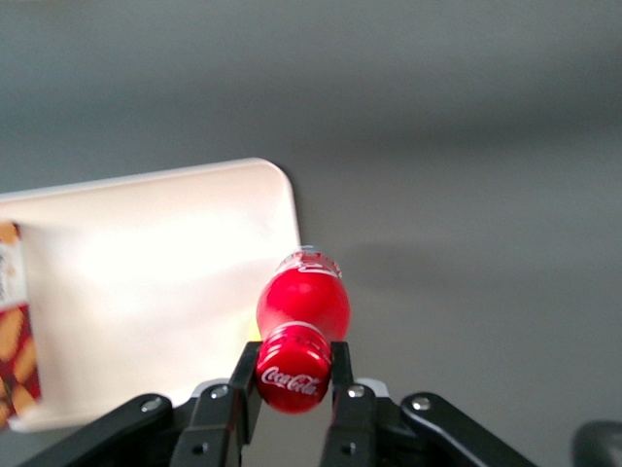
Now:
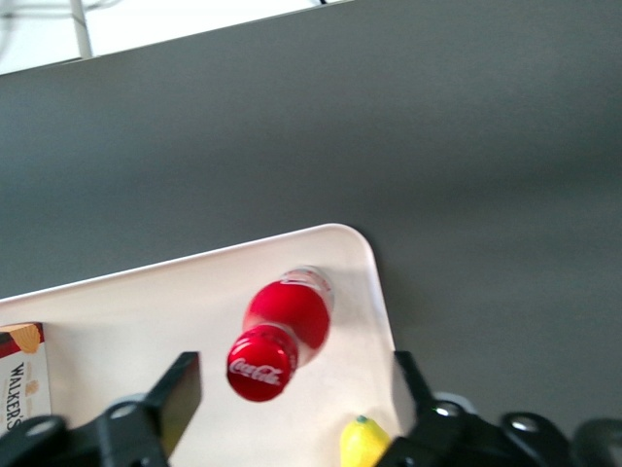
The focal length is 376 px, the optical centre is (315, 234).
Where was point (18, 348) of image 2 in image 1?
[1, 239]
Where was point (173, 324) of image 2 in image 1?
[129, 232]
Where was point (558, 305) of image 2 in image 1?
[432, 240]
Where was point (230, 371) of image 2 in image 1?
moved
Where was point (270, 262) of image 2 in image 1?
[211, 188]
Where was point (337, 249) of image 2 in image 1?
[265, 182]
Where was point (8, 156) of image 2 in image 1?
out of view
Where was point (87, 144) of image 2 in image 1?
[58, 73]
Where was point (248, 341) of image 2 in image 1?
moved
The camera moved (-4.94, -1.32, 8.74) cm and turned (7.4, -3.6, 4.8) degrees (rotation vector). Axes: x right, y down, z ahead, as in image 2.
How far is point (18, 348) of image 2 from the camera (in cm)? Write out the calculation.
In image 1: (1, 239)
Lens distortion: small
Corrected for the turn = (1, 239) rotated by (-7.4, 3.6, -4.8) degrees = (39, 311)
Shift in y = 311 - 348 = -37 px
Pixels from centre = 311 - 234 = 77 px
Depth = (focal length * move down - pixels from centre * move ahead) / shift = (376 * (-1.32) - 77 * 8.74) / (-37) = (-496.32 - 672.98) / (-37) = -1169.3 / (-37) = 31.6 cm
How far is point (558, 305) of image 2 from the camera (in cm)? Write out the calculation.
In image 1: (432, 240)
Lens distortion: small
Corrected for the turn = (432, 240) rotated by (-7.4, 3.6, -4.8) degrees = (462, 278)
Shift in x = 462 - 558 = -96 px
Pixels from centre = 462 - 315 = 147 px
Depth = (focal length * move right - pixels from centre * move ahead) / shift = (376 * (-4.94) - 147 * 8.74) / (-96) = (-1857.44 - 1284.78) / (-96) = -3142.22 / (-96) = 32.7 cm
